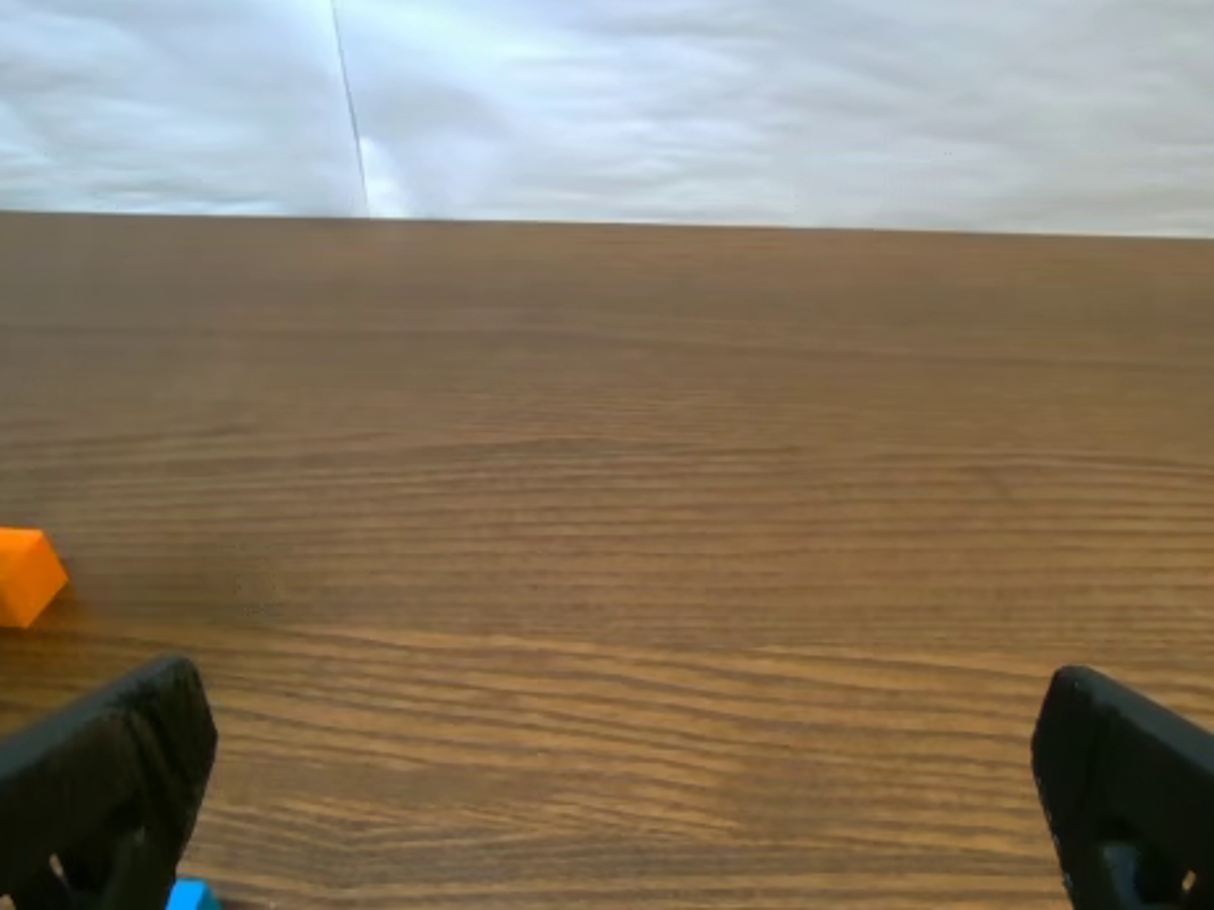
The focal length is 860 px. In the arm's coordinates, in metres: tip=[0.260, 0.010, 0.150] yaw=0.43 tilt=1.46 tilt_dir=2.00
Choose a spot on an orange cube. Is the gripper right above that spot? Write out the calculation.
Orange cube: pixel (1, 578)
Going straight down, the gripper lands: below the image
Offset right in the image: about -0.227 m
Offset up in the image: about 0.158 m
Image right, in the arm's axes = (cos(yaw), sin(yaw)) = (cos(0.43), sin(0.43)) = (0.909, 0.417)
Image up, in the arm's axes = (-sin(yaw), cos(yaw)) = (-0.417, 0.909)
Move = offset right * image right + offset up * image up = -0.227 * (0.909, 0.417) + 0.158 * (-0.417, 0.909) = (-0.272, 0.049) m
New position = tip + move = (0.260, 0.010) + (-0.272, 0.049) = (-0.012, 0.059) m
Distance to move = sqrt((-0.272)^2 + 0.049^2) = 0.276 m
Lined up (within 0.02 m)? 0.276 >= 0.02, so no
